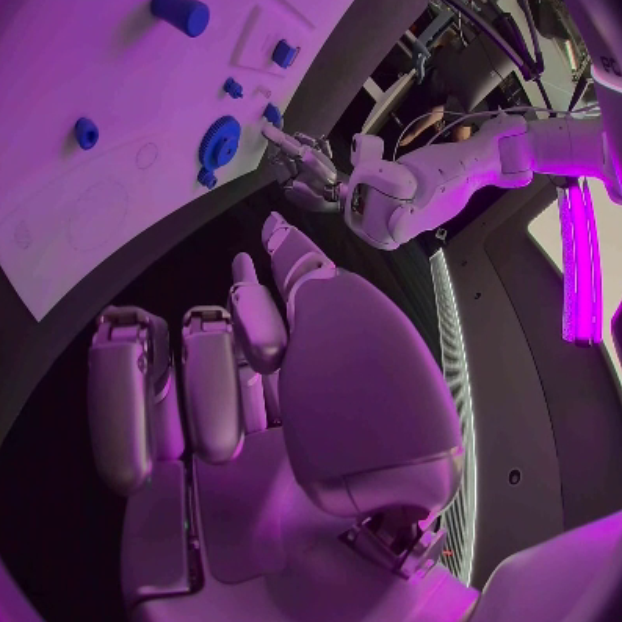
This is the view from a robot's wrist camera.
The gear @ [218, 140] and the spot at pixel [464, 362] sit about 200.9cm from each other.
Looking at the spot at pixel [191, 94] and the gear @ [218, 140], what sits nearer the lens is the spot at pixel [191, 94].
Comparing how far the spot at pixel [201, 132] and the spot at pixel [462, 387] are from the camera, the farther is the spot at pixel [462, 387].
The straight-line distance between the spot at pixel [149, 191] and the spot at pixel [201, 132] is 7.5cm.
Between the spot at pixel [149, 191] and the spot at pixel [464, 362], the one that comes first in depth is the spot at pixel [149, 191].
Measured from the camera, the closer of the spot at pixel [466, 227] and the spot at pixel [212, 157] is the spot at pixel [212, 157].
